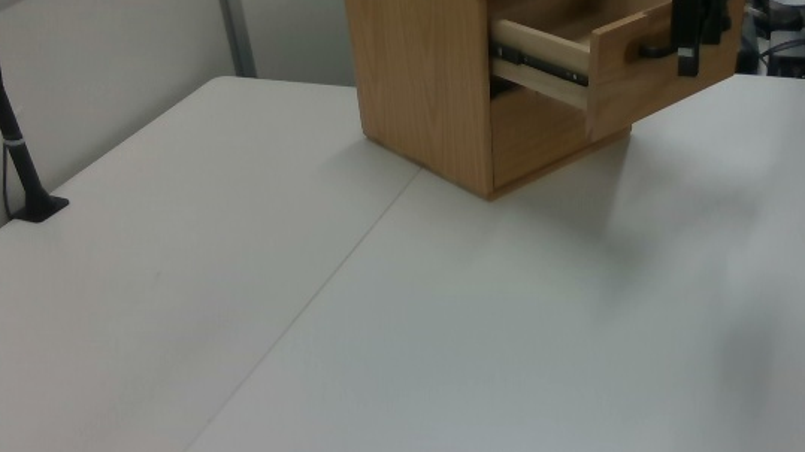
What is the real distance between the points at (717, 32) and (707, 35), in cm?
1.3
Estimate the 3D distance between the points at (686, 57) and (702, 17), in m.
0.045
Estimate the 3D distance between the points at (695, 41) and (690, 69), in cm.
4.1
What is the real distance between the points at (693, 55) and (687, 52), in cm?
0.8
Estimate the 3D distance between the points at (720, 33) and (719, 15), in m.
0.021
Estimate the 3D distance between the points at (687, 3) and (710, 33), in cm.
13.7
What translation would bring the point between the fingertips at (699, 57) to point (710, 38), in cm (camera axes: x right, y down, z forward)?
1.9, -3.0, 2.5
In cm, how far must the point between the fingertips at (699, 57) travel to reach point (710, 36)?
4.4
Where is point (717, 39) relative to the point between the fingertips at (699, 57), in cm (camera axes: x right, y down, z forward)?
2.7, -2.7, 2.2
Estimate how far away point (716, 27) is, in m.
1.068
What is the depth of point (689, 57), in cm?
100.0
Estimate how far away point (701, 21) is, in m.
0.983
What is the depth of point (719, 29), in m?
1.068
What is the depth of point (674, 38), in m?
0.976
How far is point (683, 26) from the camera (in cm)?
99.5
